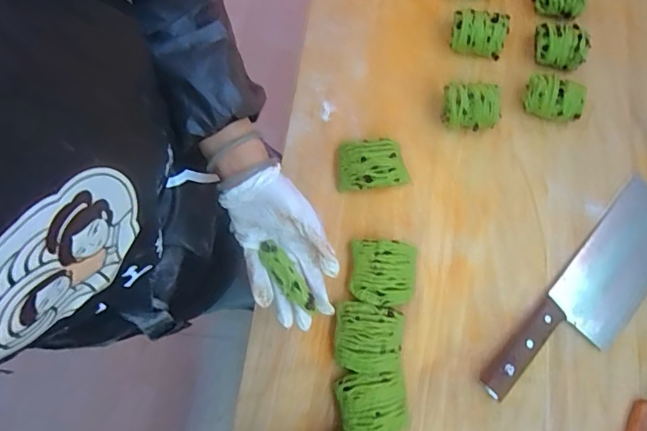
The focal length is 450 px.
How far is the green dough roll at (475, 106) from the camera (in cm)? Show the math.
Endpoints: (442, 108), (501, 108)
Real size: about 7.5 cm
Apparent size = 501 - 442 = 59 px
Distance from the camera = focal length * real size / apparent size = 450 * 7.5 / 59 = 57.2 cm
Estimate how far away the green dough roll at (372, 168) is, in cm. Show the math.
Endpoints: (335, 165), (405, 165)
Real size: about 8.7 cm
Apparent size = 405 - 335 = 70 px
Distance from the camera = focal length * real size / apparent size = 450 * 8.7 / 70 = 55.9 cm
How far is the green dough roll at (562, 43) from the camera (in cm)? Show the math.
Endpoints: (534, 45), (590, 45)
Real size: about 7.5 cm
Apparent size = 590 - 534 = 56 px
Distance from the camera = focal length * real size / apparent size = 450 * 7.5 / 56 = 60.3 cm
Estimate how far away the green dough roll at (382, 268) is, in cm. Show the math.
Endpoints: (349, 274), (416, 274)
Real size: about 7.7 cm
Apparent size = 416 - 349 = 67 px
Distance from the camera = focal length * real size / apparent size = 450 * 7.7 / 67 = 51.7 cm
